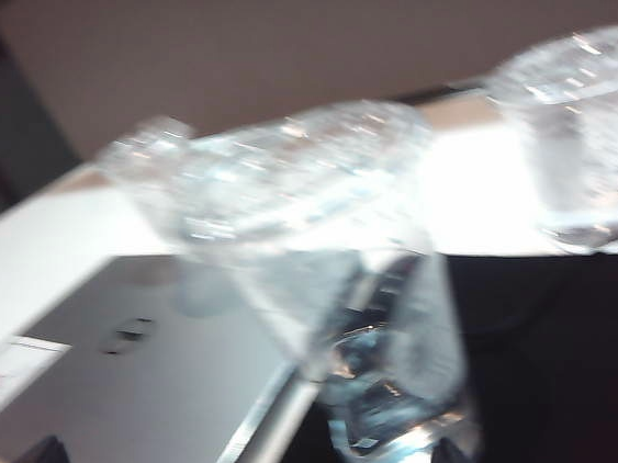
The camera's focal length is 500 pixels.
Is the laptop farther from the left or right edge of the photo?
right

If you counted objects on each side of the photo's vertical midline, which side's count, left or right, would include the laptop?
left

